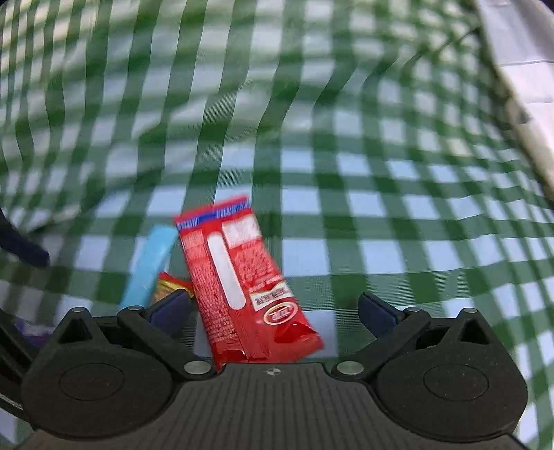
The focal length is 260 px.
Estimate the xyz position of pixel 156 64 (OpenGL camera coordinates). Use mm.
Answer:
(-133, 188, -226)

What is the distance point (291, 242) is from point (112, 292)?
13.7 centimetres

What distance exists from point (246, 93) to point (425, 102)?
0.782 ft

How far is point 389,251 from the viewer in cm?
18.4

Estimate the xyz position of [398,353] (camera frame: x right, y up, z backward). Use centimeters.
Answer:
(3.6, -3.5, -6.3)

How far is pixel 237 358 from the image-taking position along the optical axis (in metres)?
0.131

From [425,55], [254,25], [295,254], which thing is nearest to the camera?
[295,254]

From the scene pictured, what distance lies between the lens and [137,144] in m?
0.216

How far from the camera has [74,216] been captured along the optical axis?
0.652ft

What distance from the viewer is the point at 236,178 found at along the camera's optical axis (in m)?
0.232

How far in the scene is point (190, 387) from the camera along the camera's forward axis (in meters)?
0.049

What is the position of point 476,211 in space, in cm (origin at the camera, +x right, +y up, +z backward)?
(21.3, 2.1, -21.2)

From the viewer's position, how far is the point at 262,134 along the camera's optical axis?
0.819 feet

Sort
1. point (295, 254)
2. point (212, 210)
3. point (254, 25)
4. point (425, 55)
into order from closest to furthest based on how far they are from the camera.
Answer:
1. point (295, 254)
2. point (212, 210)
3. point (254, 25)
4. point (425, 55)

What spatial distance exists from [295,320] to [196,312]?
6.2cm

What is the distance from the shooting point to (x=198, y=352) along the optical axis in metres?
0.136

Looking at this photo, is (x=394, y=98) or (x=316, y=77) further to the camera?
(x=394, y=98)

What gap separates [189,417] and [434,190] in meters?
0.280

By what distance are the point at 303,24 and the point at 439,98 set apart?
21.1 cm

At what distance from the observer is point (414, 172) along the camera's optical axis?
25.1cm

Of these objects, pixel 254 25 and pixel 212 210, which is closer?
pixel 212 210

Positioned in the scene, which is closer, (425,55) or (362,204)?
(362,204)

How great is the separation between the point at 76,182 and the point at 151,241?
136mm
